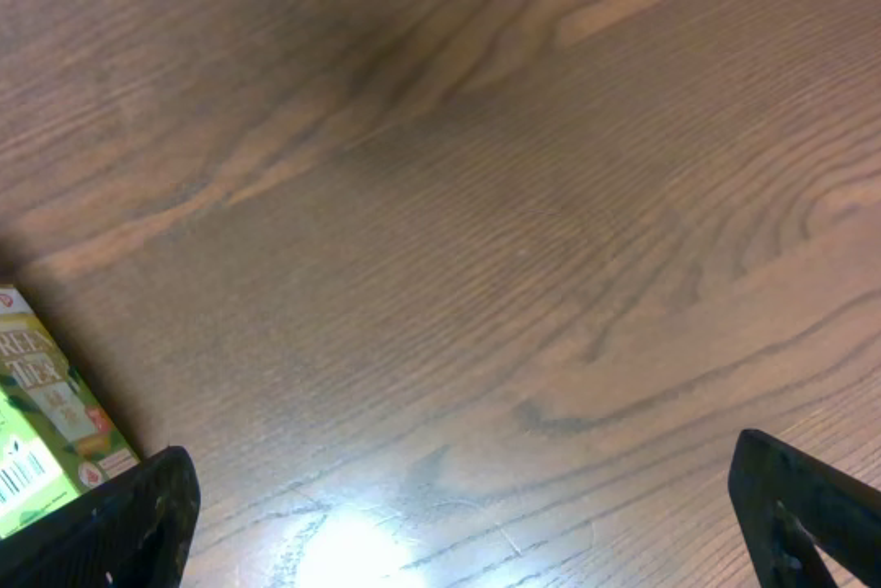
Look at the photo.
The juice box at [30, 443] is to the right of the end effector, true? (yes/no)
no
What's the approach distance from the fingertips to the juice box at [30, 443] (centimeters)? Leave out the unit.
11.2
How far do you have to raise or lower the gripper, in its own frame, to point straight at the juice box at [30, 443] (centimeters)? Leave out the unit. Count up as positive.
-8.9
